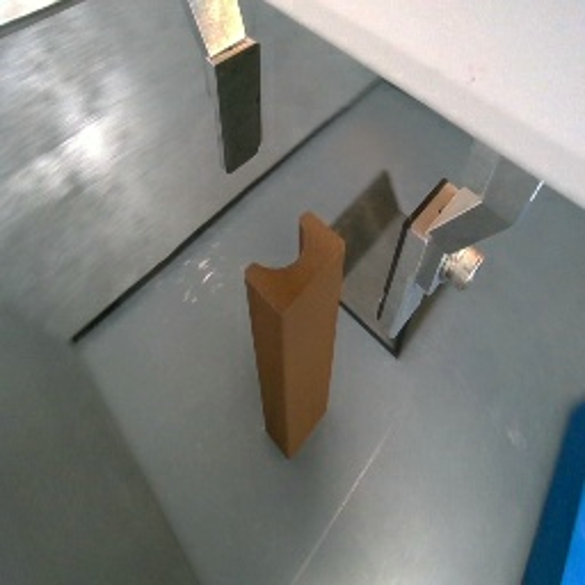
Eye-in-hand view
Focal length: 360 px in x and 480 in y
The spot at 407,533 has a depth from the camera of 258 mm.
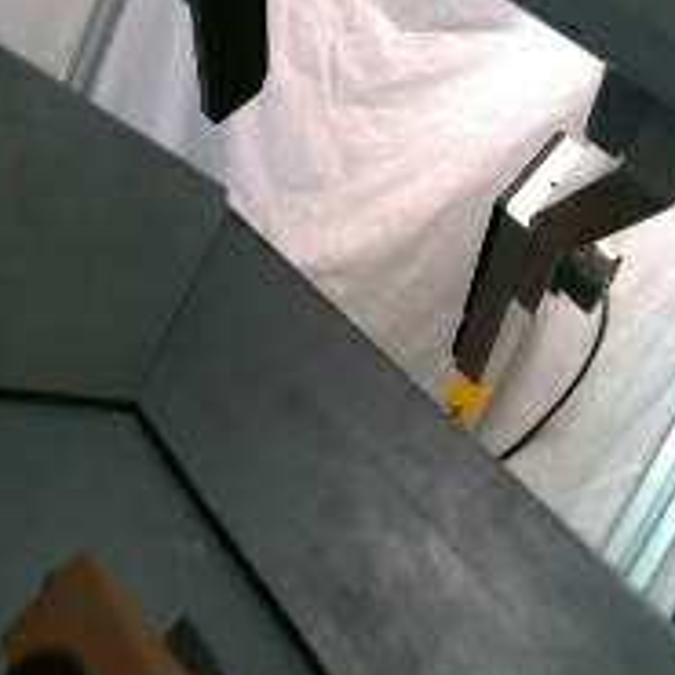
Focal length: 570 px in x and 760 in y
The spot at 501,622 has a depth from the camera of 423 mm.
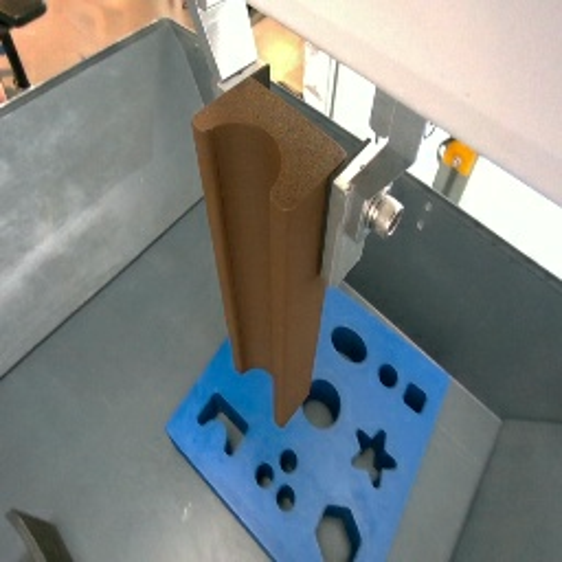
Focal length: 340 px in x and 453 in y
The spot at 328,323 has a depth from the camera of 419 mm.
